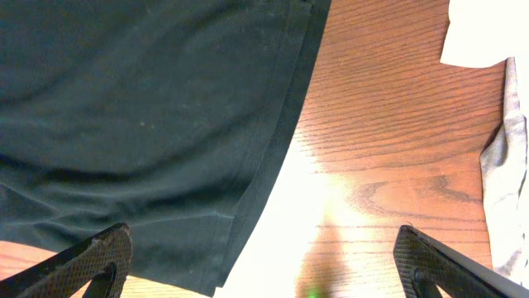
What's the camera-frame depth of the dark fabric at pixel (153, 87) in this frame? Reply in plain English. The depth of the dark fabric is 27.2 centimetres.
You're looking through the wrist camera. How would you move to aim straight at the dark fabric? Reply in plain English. Pointing the fingers straight at the dark fabric calls for a shift of 11.2 centimetres left and 1.4 centimetres up.
